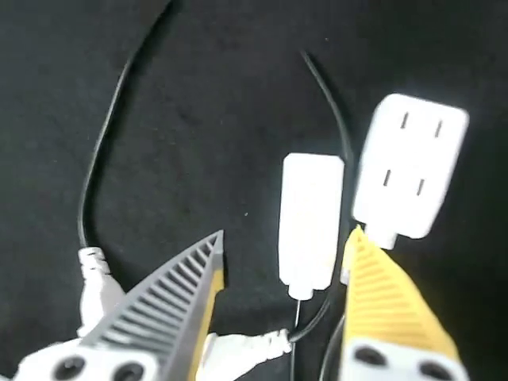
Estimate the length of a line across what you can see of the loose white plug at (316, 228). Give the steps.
Physical size: about 2.2 cm
Edges: (279, 226), (338, 230)
Size in pixels = sqrt((338 - 279)^2 + (230 - 226)^2) = 59 px
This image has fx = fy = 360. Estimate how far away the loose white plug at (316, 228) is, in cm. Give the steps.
Distance from the camera = focal length * physical size / size in pixels = 360 * 2.2 / 59 = 13.4 cm
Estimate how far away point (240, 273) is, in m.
0.160
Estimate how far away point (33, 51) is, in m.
0.177
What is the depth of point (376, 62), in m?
0.152
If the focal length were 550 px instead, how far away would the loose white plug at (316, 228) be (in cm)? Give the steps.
Distance from the camera = focal length * physical size / size in pixels = 550 * 2.2 / 59 = 20.5 cm
